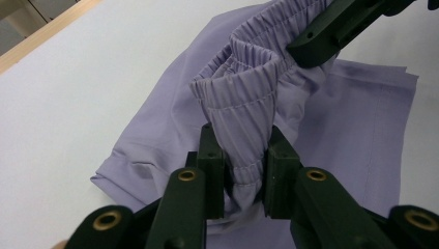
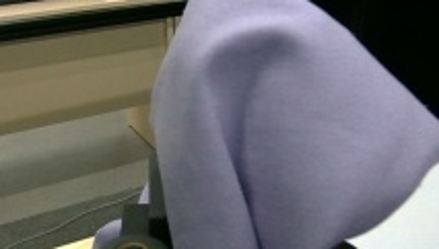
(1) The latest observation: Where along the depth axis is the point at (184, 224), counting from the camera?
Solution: 7.0 cm, roughly.
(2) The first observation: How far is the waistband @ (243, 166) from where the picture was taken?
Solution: Around 8.3 cm.
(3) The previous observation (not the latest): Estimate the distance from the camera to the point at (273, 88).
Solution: It's roughly 7.6 cm from the lens.
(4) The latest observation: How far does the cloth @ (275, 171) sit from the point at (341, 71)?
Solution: Close to 1.9 cm.
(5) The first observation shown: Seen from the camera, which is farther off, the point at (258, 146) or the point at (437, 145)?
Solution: The point at (437, 145).
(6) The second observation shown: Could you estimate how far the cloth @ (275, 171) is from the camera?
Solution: The cloth @ (275, 171) sits about 6.9 cm away.
